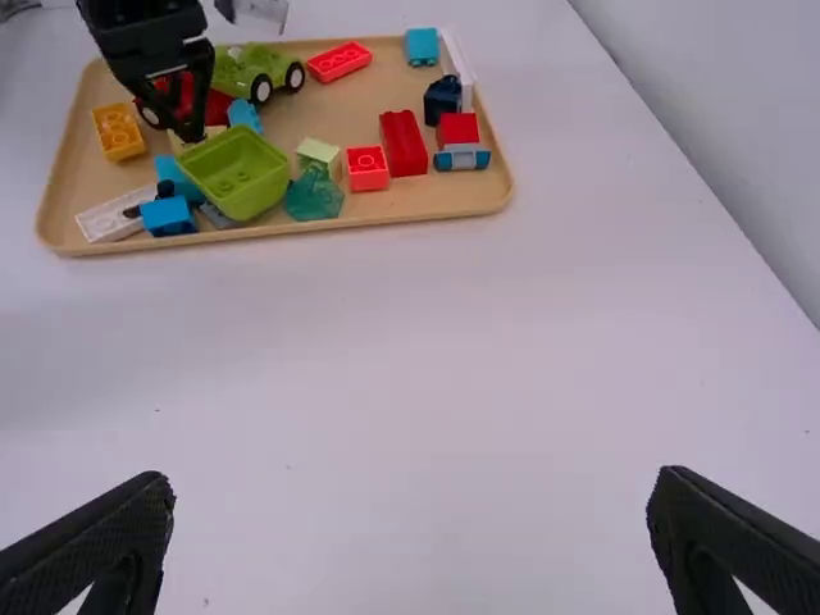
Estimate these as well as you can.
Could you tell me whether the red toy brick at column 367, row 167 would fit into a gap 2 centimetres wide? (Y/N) N.
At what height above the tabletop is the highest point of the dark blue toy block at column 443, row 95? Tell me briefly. Its top is 3.9 centimetres up.
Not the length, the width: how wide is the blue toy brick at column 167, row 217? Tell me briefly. I'd put it at 3.5 centimetres.
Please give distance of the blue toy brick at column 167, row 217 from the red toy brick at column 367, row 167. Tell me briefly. Just about 15.7 centimetres.
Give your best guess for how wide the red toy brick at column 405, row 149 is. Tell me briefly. I'd say 3.4 centimetres.
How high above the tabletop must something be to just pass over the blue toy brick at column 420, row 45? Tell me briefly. It reaches 3.1 centimetres.
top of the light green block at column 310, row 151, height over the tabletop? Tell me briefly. Its top is 3.5 centimetres up.
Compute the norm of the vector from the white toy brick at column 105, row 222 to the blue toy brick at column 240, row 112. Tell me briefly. Estimated: 14.2 centimetres.
